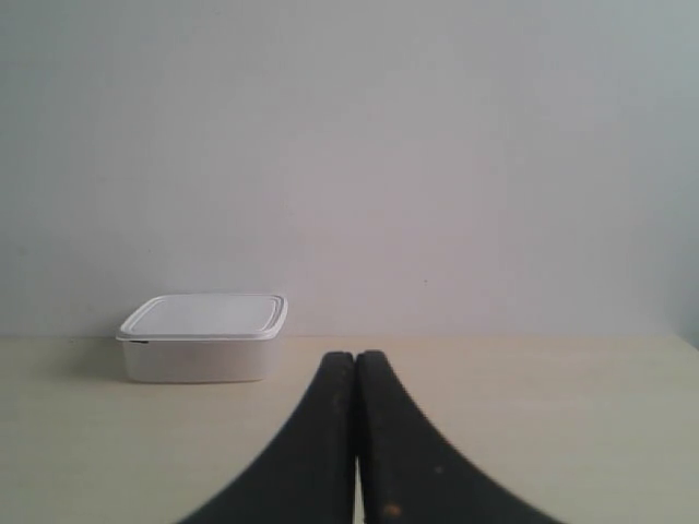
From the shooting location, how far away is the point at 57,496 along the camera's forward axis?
0.418 meters

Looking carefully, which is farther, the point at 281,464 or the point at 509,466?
the point at 509,466

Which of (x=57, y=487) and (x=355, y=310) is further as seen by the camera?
(x=355, y=310)

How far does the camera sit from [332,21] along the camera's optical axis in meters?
0.586

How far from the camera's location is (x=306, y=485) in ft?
0.225

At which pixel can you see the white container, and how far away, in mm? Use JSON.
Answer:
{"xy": [204, 337], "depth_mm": 568}

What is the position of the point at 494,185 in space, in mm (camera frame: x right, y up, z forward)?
(174, 66, 642)

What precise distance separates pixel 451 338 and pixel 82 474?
0.427 metres

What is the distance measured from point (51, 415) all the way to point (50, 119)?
32.1 centimetres

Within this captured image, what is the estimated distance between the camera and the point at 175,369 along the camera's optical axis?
1.890 feet

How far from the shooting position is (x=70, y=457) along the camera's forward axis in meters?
0.462

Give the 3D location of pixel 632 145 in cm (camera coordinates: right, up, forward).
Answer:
(33.1, 11.1, 63.1)

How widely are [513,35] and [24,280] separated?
2.110ft

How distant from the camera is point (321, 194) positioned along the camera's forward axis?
0.642m

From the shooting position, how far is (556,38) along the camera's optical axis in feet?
1.954

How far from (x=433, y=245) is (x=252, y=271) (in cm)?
22.6

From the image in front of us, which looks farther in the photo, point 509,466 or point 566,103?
point 566,103

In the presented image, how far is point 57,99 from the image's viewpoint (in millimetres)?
606
